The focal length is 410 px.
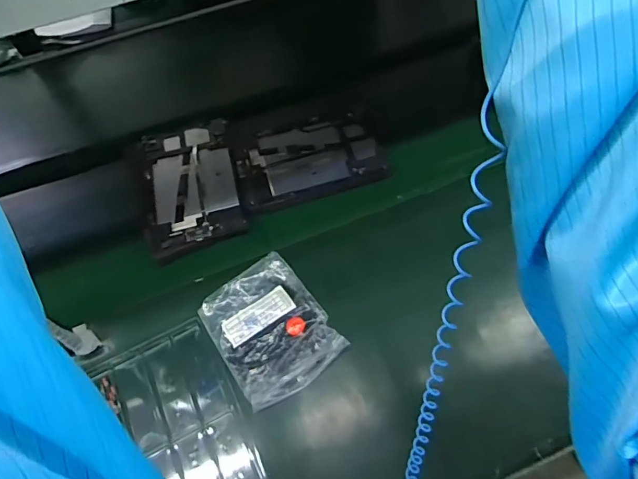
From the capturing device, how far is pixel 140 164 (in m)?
0.719

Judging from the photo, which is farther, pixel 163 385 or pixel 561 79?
pixel 163 385

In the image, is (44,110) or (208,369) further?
(44,110)

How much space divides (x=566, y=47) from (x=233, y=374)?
50.2cm

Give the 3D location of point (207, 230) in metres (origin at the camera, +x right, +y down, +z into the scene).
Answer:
(-0.174, -0.014, 0.640)

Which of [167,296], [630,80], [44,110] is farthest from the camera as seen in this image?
[44,110]

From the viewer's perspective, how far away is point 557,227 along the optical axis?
0.193 m

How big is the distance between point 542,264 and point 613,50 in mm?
96

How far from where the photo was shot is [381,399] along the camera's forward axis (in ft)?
1.731

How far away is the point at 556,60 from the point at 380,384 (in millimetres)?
455

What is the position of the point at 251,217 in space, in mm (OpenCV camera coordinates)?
(-107, -35, 656)

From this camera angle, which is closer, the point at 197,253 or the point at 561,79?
the point at 561,79

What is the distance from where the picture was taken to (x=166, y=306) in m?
0.612

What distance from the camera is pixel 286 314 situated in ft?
1.858

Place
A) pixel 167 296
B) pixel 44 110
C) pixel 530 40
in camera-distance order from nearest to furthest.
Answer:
pixel 530 40, pixel 167 296, pixel 44 110

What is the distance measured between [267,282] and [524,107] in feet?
1.526

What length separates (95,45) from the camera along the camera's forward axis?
0.944 m

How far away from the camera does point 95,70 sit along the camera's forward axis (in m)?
0.968

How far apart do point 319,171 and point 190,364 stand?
35.6cm

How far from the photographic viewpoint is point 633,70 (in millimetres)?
147

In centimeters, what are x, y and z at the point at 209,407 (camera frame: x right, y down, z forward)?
(-13.9, 21.4, 52.6)

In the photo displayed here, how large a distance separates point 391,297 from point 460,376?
13.1 cm

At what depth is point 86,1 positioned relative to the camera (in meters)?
0.263
